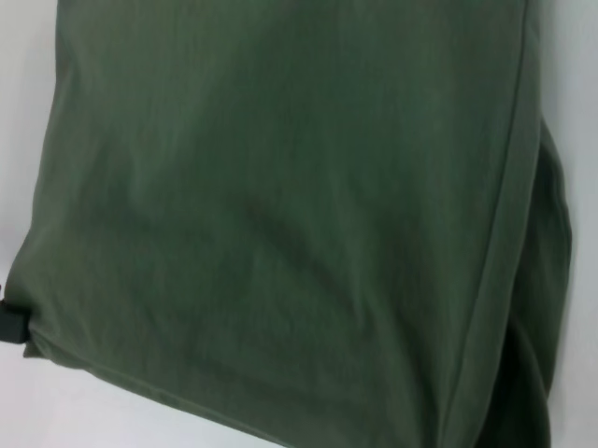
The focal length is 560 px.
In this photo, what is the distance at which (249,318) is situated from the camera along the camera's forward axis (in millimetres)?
240

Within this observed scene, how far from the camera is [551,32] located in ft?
0.692

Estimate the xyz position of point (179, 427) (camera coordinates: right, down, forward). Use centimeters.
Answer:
(-6.2, 10.0, 28.1)

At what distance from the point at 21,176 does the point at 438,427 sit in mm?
300

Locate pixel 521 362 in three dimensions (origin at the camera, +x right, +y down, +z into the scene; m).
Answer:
(0.074, 0.047, 0.194)

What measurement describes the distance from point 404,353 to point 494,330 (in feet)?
0.106

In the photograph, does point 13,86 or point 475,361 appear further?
point 13,86

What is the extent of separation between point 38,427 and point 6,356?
5.3 centimetres

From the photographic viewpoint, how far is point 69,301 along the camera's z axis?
0.904ft

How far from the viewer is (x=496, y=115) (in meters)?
0.207

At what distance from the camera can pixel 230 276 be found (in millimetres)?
240

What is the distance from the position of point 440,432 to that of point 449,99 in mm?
120

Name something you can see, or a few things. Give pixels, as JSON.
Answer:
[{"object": "shirt", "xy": [280, 204]}]

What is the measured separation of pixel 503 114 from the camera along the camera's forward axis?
0.206 metres

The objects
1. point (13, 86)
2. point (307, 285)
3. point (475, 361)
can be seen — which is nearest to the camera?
point (475, 361)

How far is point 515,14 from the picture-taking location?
0.682ft

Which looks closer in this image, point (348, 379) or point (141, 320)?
point (348, 379)

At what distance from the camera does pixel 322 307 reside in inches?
9.01
